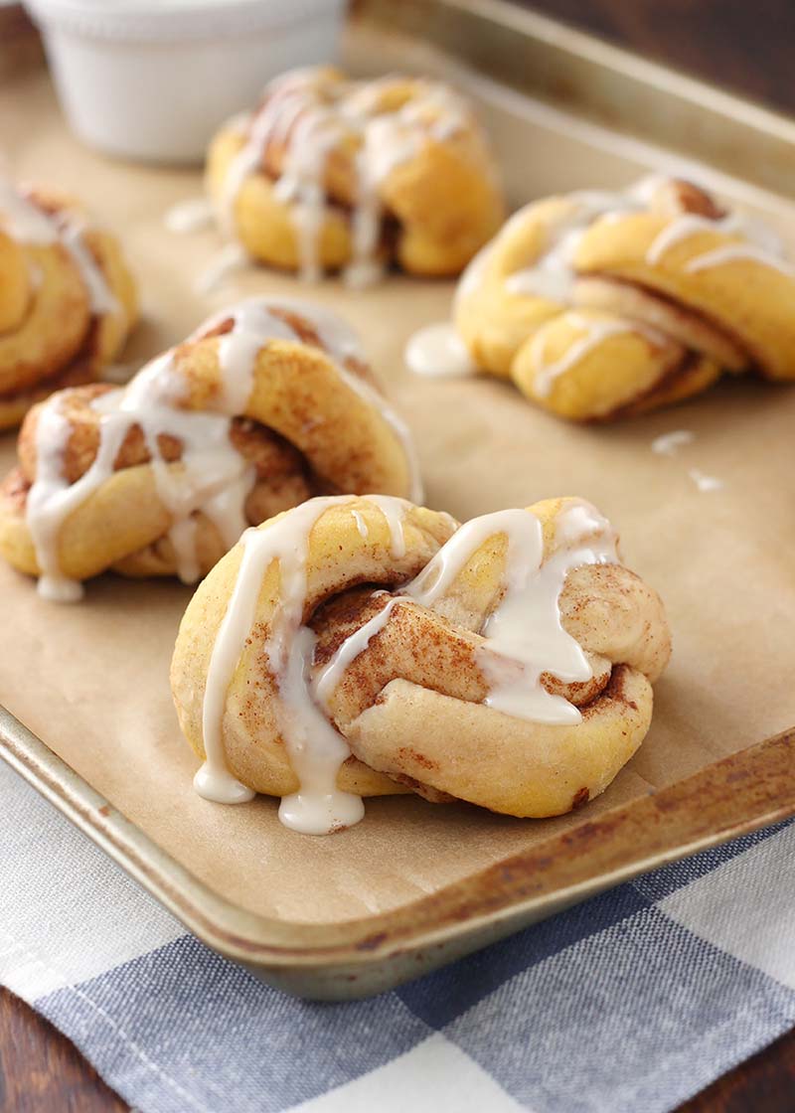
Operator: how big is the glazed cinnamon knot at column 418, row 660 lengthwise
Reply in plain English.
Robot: It measures roughly 9.5 centimeters.
